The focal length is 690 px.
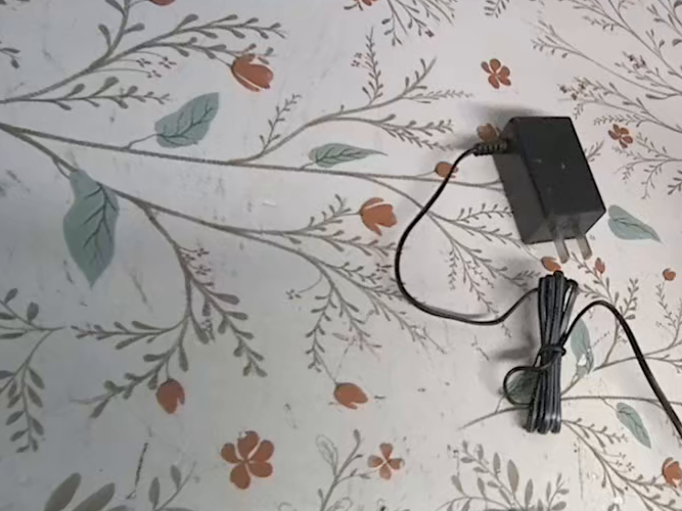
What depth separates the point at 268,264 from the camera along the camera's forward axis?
0.281m

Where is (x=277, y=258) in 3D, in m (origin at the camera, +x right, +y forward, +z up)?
(-0.020, 0.283, -0.002)

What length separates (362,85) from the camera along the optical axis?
12.96 inches

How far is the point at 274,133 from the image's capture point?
0.308 m

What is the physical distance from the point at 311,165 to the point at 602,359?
14.7cm

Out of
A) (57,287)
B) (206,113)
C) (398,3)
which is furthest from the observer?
(398,3)

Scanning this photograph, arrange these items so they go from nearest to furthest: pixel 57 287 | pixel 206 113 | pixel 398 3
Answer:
pixel 57 287, pixel 206 113, pixel 398 3

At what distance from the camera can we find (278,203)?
293 mm

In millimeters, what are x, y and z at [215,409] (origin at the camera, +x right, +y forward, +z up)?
(-38, 254, -49)

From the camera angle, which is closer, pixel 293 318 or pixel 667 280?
pixel 293 318

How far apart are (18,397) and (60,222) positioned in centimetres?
5.7

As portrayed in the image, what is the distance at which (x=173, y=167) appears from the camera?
29.1 cm

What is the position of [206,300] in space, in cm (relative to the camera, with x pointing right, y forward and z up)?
(-4.3, 27.0, -1.6)

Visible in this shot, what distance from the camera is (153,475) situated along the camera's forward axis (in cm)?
24.1

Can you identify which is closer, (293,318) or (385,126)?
(293,318)

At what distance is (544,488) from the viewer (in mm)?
261

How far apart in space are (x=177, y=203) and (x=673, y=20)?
0.319 meters

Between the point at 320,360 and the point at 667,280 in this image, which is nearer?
the point at 320,360

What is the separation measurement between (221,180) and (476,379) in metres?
0.121

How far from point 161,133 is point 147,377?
9.0cm

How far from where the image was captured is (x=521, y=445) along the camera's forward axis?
26.7 centimetres

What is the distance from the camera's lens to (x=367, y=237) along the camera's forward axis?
295 millimetres

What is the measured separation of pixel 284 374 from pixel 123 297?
0.184 feet
